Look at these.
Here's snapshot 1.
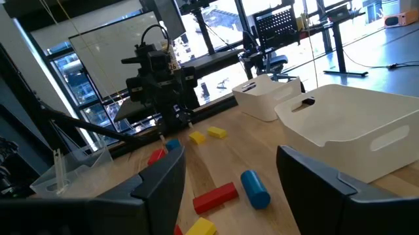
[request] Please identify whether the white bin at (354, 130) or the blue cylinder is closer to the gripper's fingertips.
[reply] the blue cylinder
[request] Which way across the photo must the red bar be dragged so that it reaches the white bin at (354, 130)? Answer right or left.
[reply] right
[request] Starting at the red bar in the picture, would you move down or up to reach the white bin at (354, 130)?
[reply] up
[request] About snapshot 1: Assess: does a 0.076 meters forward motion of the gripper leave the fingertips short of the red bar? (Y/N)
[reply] Y
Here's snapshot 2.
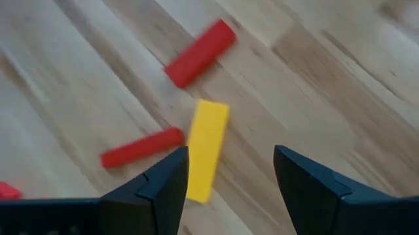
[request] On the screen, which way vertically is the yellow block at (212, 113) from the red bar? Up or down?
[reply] down
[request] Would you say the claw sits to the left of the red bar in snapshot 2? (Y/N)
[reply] N
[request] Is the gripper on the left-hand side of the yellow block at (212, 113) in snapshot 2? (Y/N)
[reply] N
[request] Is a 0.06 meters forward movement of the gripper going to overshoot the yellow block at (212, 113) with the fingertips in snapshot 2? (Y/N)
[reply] N
